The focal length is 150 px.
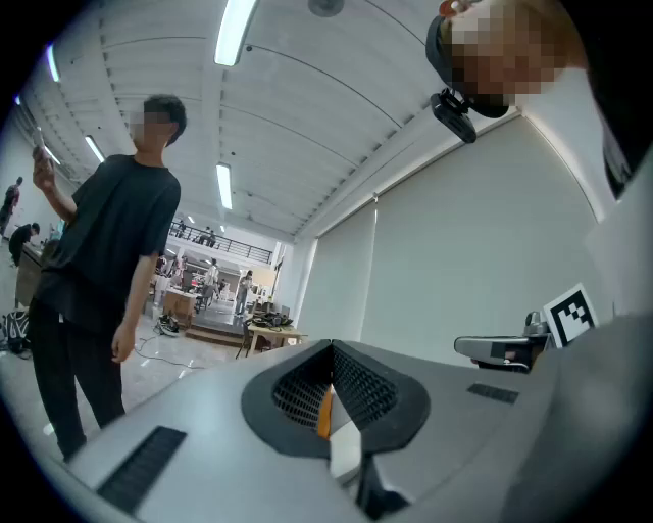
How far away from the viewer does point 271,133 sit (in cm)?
137.4

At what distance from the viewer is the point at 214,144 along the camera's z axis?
1.393 metres

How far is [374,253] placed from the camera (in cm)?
156.5

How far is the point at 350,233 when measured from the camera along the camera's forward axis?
2.089 metres

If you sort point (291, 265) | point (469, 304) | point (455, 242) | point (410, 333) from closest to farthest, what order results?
1. point (469, 304)
2. point (455, 242)
3. point (410, 333)
4. point (291, 265)

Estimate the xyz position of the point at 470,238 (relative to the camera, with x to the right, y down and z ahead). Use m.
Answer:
(0.899, -0.165, 0.783)

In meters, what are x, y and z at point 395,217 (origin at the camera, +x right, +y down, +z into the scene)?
(0.645, -0.468, 1.433)

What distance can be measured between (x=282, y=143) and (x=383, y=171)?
1.215 metres

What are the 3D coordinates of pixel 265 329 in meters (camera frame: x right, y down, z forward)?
(-0.806, 0.816, 1.770)

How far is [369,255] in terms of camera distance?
1631mm

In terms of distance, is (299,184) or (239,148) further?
(299,184)

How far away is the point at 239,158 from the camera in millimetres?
1729

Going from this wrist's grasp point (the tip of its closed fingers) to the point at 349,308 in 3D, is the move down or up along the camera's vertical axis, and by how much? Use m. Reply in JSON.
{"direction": "down", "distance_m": 0.452}

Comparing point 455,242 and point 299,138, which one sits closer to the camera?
point 455,242

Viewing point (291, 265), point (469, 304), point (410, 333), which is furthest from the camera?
point (291, 265)

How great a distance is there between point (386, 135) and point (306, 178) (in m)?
1.197

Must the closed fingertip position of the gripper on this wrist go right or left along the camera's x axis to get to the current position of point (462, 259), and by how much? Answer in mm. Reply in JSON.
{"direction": "right", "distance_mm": 834}

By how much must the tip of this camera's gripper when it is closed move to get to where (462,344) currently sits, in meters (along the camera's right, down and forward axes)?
(0.183, 0.063, 0.058)

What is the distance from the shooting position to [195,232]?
4.100 meters

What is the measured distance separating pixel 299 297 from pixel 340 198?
1888 millimetres

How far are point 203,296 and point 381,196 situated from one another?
181.00 inches

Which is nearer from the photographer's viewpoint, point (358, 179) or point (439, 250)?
point (439, 250)

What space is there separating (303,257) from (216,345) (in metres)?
2.382

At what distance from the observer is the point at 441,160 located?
105.7cm

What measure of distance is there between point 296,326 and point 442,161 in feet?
10.317

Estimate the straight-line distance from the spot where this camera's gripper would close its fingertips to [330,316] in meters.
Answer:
1.973

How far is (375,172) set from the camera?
1.587 meters
